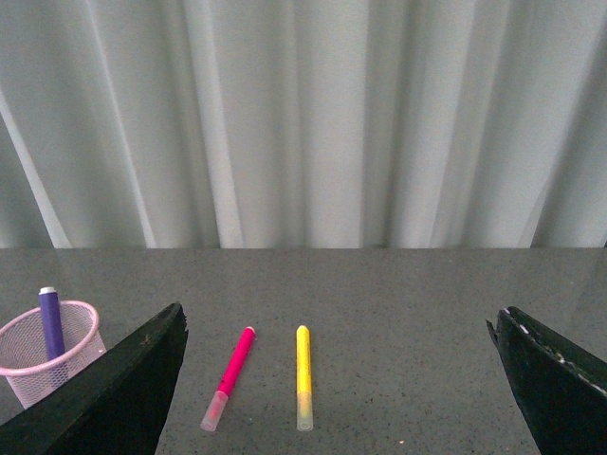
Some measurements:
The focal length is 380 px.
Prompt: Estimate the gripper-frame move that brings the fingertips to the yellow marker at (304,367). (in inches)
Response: Shift 0.3 inches left, 10.3 inches down and 8.1 inches forward.

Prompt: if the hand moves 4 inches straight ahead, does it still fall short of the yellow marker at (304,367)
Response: Yes.

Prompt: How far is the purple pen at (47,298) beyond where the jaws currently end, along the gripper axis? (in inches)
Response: Close to 7.2 inches.

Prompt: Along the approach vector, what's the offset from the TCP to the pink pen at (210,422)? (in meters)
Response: Around 0.145 meters to go.

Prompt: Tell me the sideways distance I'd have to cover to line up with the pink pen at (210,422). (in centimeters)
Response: 9.9 centimeters left or so.

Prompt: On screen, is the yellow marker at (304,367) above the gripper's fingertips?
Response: No.

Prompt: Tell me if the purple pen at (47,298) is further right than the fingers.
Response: No.

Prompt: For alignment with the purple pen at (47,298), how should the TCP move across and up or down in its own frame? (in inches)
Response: Aligning the claw with the purple pen at (47,298) in the gripper frame takes 9.4 inches left and 5.9 inches down.

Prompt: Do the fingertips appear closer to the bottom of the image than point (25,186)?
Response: Yes.

